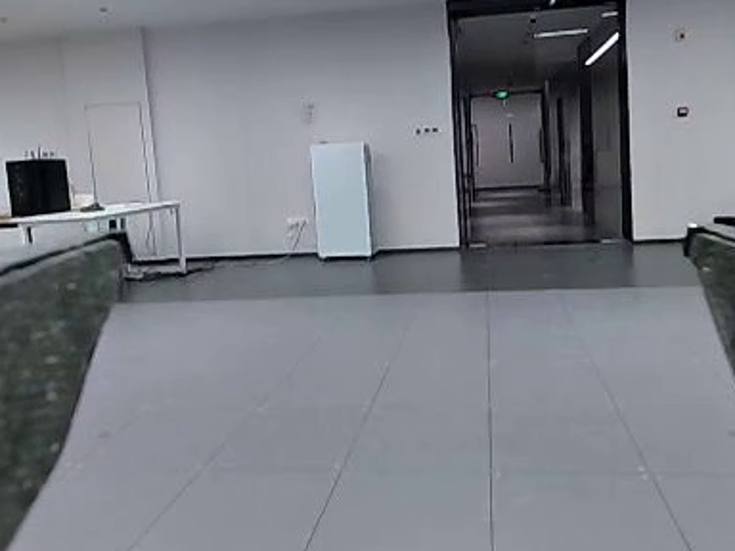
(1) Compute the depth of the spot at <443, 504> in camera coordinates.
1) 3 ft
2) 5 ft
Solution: 2
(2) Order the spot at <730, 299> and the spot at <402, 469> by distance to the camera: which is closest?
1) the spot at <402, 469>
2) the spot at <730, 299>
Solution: 2
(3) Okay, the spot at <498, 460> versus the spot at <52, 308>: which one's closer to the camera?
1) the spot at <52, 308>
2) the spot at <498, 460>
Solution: 1
